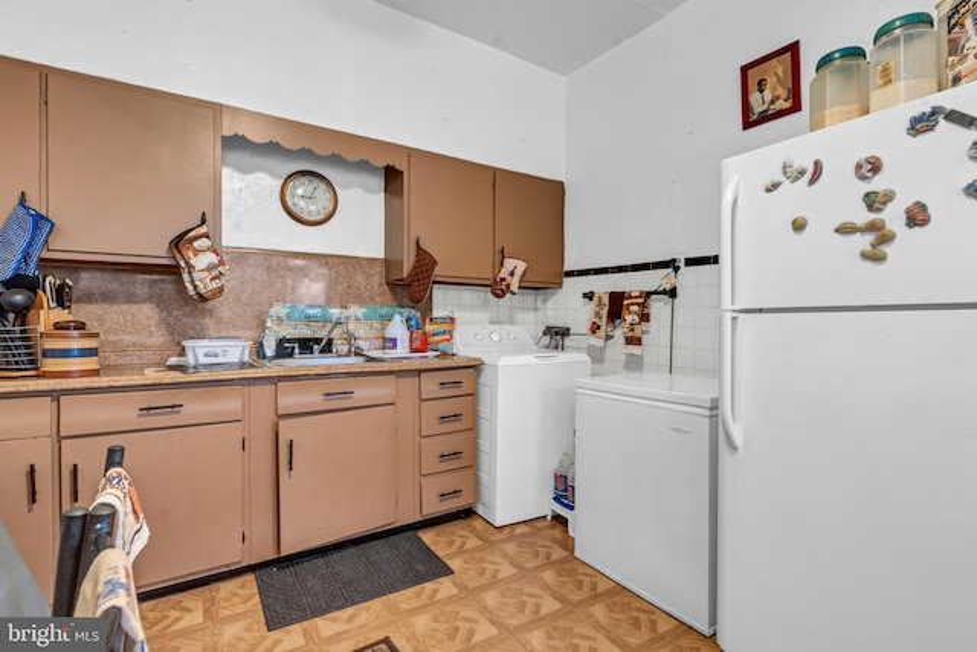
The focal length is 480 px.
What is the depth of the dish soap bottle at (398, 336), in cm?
287.3
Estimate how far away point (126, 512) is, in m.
0.71
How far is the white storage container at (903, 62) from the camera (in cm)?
128.4
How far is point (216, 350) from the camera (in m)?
2.19
